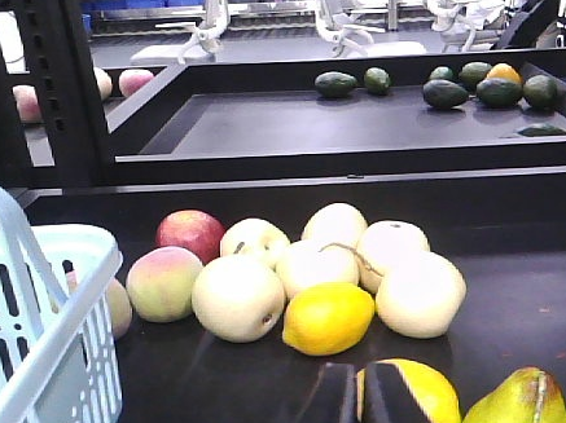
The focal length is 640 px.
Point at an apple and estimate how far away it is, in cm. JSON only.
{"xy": [237, 291], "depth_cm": 58.6}
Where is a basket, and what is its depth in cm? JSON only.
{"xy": [30, 375], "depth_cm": 33.2}
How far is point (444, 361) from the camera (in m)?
0.577
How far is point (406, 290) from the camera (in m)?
0.581
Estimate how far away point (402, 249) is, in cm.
65.1
